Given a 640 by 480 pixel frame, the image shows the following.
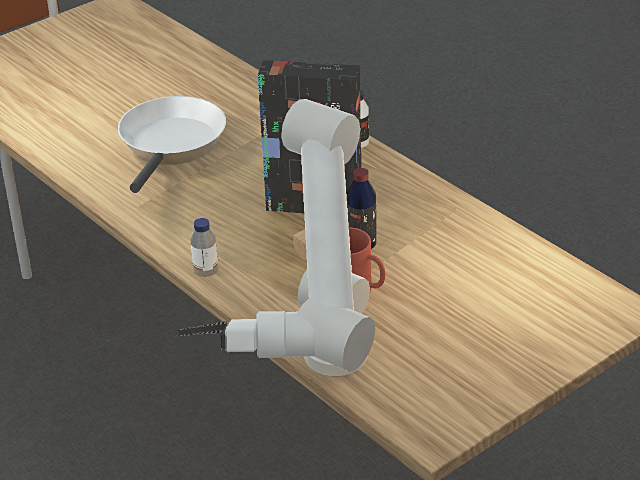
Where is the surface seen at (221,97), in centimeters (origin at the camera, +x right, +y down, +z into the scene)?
(-23.0, -33.2, 347.8)

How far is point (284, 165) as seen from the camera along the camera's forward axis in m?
3.025

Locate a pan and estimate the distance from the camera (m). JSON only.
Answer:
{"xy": [170, 132], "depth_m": 3.353}

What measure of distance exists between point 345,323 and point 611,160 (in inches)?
97.46

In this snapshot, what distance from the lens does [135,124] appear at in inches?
132.30

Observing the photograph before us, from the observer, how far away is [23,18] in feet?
13.737

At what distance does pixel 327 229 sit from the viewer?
7.533 feet

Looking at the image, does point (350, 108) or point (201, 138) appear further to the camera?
point (201, 138)

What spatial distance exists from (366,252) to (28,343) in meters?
1.404

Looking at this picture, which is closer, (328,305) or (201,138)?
(328,305)

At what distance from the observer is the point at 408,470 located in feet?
11.406

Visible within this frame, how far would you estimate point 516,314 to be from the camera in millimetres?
2802

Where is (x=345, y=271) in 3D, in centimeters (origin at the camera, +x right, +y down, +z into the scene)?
(3.9, 4.8, 227.4)

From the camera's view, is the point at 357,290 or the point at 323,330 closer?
the point at 323,330

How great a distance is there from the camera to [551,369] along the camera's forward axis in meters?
2.674

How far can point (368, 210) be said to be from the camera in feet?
9.590

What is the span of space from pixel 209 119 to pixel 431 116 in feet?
4.918

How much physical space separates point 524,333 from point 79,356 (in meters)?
1.480
